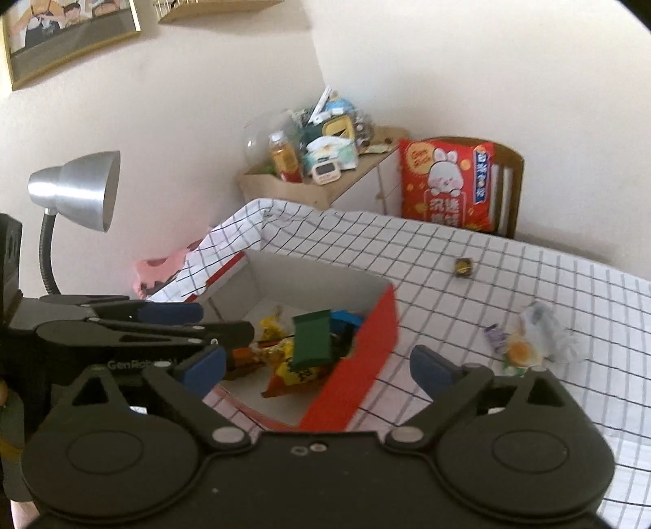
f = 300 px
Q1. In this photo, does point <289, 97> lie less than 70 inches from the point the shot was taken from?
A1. Yes.

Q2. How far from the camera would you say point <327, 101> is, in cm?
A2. Approx. 106.0 centimetres.

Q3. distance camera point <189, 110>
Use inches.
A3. Approx. 28.8 inches.

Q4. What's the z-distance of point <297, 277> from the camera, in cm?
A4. Approx. 46.7 centimetres.

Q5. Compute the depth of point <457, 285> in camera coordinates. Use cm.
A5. Approx. 47.4 centimetres.

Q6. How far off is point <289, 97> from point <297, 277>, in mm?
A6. Approx. 881 millimetres.

